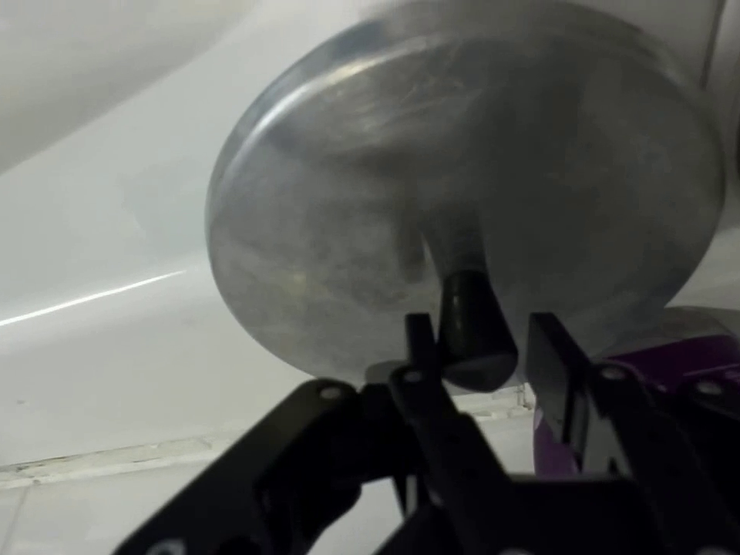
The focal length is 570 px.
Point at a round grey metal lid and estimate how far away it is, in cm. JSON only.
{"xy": [484, 136], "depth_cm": 13.7}
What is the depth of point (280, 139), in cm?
13.6
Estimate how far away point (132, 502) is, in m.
0.300
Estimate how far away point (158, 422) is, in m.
0.277
